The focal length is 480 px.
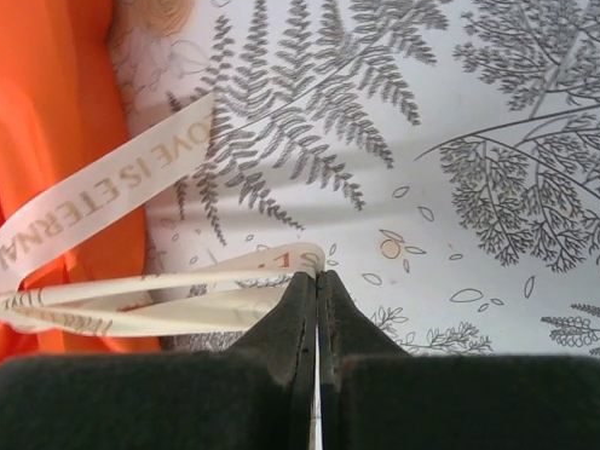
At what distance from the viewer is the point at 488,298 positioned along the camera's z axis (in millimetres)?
159

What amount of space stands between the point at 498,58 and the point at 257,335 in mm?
118

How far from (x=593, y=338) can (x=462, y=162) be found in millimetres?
69

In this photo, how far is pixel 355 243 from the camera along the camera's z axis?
18.5 cm

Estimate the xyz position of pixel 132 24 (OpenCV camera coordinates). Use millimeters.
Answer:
(-83, -99, 238)

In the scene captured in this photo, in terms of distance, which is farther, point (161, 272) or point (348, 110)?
point (161, 272)

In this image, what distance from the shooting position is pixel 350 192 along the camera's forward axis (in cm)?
18.3

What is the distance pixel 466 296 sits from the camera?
0.164m

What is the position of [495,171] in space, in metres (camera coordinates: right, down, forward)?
(0.065, -0.018, 0.153)

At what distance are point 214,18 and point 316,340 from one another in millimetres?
168

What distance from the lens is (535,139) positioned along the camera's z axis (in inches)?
5.73

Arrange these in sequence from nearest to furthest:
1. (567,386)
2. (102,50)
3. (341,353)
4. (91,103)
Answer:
(567,386)
(341,353)
(91,103)
(102,50)

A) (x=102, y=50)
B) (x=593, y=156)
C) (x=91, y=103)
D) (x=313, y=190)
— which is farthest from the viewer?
(x=102, y=50)

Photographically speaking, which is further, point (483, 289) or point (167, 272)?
point (167, 272)

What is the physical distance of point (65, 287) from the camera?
0.201m

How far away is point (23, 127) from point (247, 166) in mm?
89

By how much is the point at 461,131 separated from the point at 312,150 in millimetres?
59

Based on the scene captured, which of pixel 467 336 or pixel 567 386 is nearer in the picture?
pixel 567 386

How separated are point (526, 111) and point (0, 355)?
0.805 feet

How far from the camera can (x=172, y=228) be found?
9.39 inches

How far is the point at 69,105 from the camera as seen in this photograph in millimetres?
198

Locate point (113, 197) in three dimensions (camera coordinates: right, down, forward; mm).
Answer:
(-80, -12, 208)

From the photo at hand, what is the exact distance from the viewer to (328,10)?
179mm
